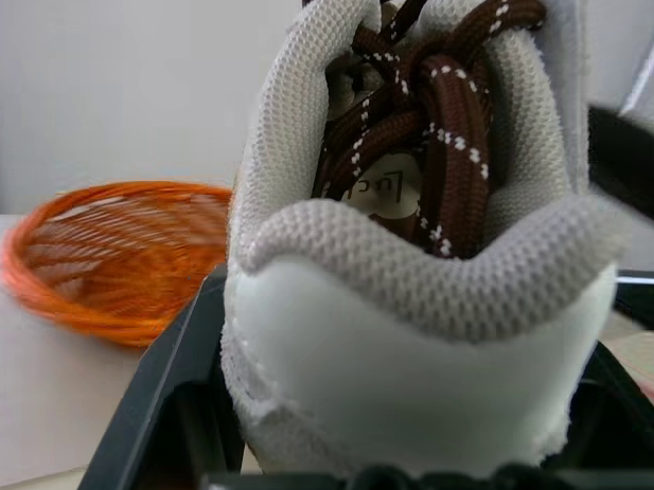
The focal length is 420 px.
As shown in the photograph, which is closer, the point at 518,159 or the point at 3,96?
the point at 518,159

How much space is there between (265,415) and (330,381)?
0.035ft

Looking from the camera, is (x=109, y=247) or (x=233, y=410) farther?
(x=109, y=247)

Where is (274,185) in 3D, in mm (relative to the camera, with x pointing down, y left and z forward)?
(-9, 8, 62)

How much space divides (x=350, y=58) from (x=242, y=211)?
0.034 metres

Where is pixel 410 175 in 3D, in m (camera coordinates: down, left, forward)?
(-0.013, -0.015, 0.078)

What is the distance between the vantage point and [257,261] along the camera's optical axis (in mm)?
60

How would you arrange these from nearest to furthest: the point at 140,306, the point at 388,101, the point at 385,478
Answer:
the point at 385,478
the point at 388,101
the point at 140,306

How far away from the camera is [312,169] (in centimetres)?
6.7

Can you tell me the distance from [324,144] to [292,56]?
0.61 inches

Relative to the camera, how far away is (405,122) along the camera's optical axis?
0.228ft

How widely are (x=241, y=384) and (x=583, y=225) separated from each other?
0.054m

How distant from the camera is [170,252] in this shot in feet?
1.439

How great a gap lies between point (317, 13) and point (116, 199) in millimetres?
399

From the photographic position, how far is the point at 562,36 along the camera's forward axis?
0.206 feet

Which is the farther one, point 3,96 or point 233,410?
point 3,96

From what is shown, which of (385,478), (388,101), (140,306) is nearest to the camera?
(385,478)

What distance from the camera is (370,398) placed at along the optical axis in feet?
0.199

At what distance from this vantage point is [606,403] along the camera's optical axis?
65 millimetres

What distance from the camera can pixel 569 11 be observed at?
6.2 centimetres

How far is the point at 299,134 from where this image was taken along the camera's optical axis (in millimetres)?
64

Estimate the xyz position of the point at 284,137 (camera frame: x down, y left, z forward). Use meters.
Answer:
(-0.016, 0.006, 0.064)
